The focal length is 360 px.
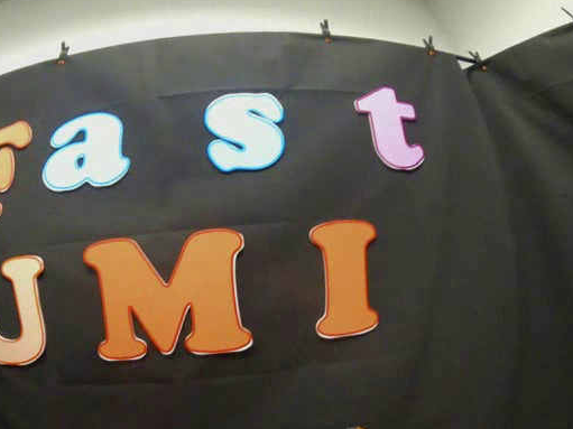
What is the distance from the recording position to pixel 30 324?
2.092 feet

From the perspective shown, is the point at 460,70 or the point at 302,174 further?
the point at 460,70

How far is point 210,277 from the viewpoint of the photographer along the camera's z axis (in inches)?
30.05

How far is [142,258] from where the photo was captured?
740mm

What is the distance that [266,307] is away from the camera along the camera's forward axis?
2.556 ft

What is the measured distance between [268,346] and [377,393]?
0.33 metres

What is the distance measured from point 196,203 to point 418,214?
1.906 ft

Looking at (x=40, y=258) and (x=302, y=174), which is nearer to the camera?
(x=40, y=258)

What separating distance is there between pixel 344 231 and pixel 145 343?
554 mm

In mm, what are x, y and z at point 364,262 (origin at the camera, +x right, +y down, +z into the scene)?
(194, 130, 867)

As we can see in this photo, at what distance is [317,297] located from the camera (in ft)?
2.67

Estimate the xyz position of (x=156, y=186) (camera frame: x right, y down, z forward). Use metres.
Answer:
(-0.295, -0.083, 0.797)

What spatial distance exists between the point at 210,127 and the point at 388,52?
0.74m

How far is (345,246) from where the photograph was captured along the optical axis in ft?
2.83

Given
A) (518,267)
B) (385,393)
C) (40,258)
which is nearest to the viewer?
(40,258)

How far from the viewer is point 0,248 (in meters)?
0.66

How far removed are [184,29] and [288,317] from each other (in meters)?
1.04

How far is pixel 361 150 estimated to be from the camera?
956mm

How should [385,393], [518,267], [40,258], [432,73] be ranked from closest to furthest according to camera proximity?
[40,258], [385,393], [518,267], [432,73]

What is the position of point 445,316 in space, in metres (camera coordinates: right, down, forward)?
(0.442, 0.296, 0.881)

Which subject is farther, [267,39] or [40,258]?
[267,39]

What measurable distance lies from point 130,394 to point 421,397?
761 millimetres

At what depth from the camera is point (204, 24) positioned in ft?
3.31
